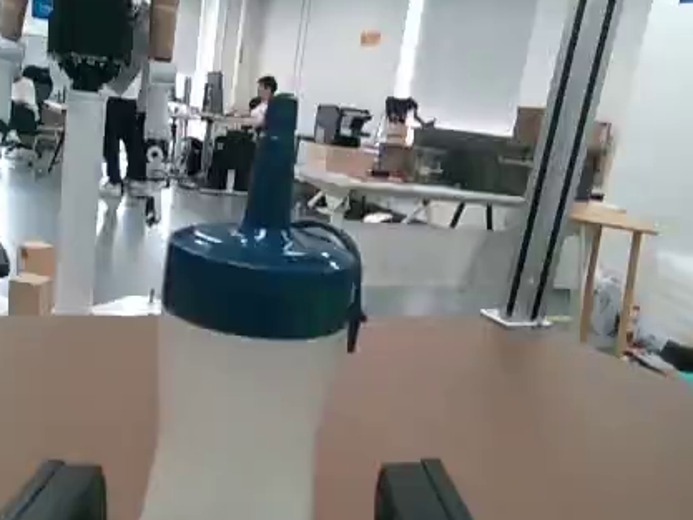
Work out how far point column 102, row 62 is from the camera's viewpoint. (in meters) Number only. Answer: 1.85
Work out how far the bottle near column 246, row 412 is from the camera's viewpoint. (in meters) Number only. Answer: 0.17
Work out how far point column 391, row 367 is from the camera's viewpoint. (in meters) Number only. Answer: 0.55
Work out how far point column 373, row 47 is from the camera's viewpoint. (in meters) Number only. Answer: 6.09
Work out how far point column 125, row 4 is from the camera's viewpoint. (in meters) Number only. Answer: 1.82
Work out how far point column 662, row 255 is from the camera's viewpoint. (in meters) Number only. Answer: 3.48
